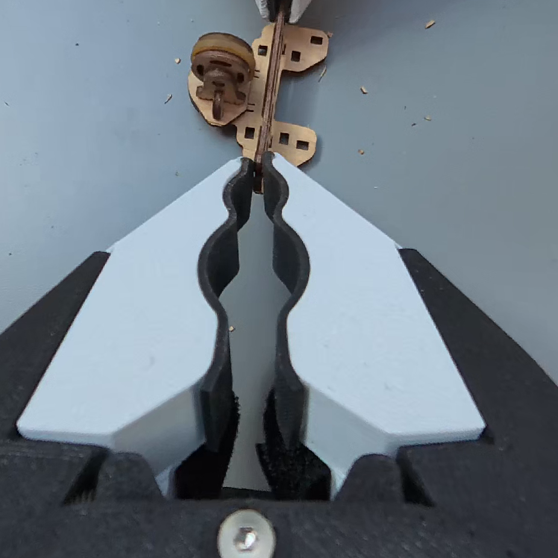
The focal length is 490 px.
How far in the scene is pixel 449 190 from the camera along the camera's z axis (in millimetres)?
169

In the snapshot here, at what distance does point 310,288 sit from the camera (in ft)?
0.289

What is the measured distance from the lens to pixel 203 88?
0.495ft

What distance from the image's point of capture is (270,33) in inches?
6.51

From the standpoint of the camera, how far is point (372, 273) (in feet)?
0.302

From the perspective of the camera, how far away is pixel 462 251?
0.168m

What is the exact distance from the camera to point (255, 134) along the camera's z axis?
0.532ft

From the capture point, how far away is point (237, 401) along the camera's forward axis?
0.161 metres

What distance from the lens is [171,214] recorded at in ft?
0.343
